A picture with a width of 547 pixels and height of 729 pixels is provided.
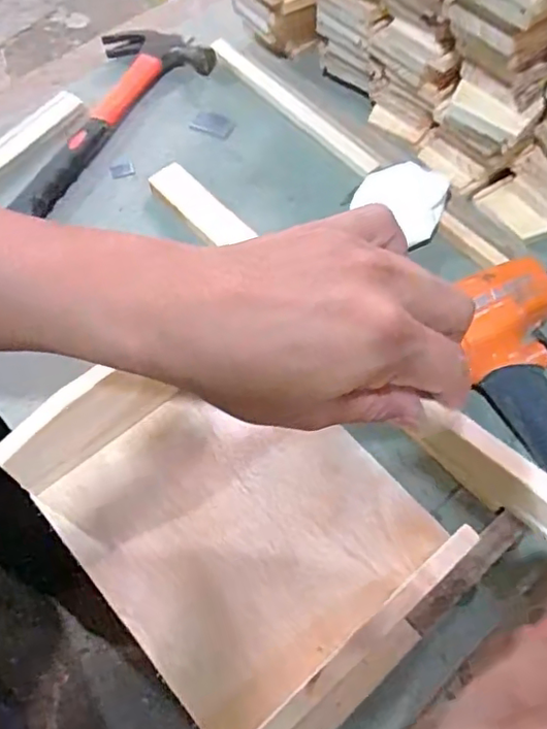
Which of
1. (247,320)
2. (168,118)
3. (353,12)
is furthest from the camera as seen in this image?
(168,118)

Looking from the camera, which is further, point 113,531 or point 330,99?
point 330,99

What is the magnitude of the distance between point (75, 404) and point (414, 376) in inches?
9.06

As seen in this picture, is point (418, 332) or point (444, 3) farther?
point (444, 3)

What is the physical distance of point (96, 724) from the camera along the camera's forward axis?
770mm

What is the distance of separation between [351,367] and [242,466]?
0.21m

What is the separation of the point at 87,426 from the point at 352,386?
227 mm

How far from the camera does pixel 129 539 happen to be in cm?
40.3

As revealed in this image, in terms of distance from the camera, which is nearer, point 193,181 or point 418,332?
point 418,332

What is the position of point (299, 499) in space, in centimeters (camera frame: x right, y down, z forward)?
(1.8, 9.1, 41.3)

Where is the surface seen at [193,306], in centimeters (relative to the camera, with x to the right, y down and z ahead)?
(-3.0, -2.1, 23.6)

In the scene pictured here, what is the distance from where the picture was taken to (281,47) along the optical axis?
0.62 meters

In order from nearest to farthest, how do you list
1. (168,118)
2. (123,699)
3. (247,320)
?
(247,320) → (168,118) → (123,699)

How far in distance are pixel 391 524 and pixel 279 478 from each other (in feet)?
0.27

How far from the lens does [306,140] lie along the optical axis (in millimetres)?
571

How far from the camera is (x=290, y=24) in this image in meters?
0.59

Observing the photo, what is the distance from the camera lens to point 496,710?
0.692 ft

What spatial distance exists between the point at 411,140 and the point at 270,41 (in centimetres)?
17.1

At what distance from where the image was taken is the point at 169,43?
24.36 inches

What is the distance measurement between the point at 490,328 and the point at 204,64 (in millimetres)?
400

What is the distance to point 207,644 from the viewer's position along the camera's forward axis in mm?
368

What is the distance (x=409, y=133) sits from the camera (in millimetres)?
570

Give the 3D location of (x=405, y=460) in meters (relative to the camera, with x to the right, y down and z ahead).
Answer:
(0.093, 0.068, 0.432)
